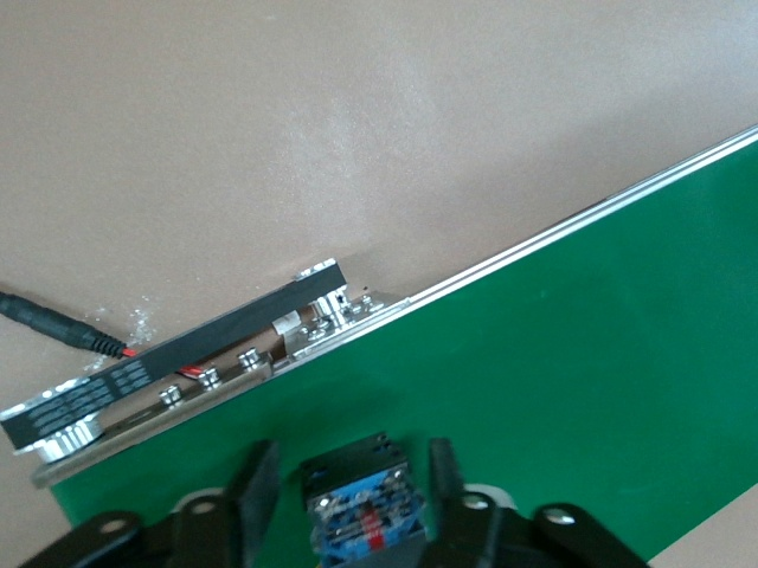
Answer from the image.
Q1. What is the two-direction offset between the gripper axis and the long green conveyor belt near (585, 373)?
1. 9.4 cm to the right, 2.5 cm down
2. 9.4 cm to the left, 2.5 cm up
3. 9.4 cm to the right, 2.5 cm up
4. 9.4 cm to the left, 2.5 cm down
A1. 3. 9.4 cm to the right, 2.5 cm up

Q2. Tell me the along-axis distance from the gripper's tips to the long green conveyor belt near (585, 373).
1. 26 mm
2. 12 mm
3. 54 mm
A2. 1. 26 mm

